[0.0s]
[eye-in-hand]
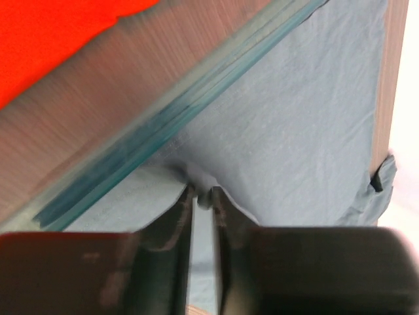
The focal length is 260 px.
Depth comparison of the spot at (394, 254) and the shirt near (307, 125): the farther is the shirt near (307, 125).
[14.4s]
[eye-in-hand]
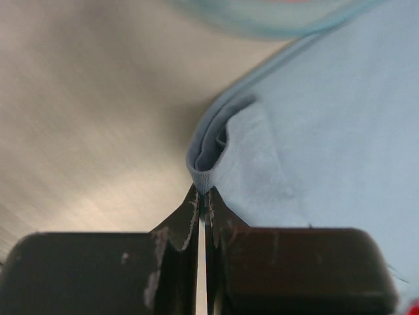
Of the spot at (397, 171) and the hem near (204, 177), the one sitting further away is the spot at (397, 171).
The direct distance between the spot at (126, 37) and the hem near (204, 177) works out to 101 mm.
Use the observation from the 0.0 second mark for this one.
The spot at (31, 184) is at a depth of 145 mm.
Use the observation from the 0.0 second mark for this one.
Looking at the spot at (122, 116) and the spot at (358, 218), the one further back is the spot at (358, 218).
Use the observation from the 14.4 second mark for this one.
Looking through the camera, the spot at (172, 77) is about 181 mm away.
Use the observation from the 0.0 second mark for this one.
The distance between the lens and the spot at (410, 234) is 670 mm.
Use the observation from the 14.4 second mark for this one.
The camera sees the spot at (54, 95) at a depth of 158 mm.
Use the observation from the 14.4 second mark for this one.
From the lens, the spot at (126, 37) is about 160 mm away.
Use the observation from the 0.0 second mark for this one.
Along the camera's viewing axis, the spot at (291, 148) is 288 mm out.
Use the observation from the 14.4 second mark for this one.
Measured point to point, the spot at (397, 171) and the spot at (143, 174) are 306 mm apart.
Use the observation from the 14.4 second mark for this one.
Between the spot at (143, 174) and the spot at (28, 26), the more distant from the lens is the spot at (143, 174).
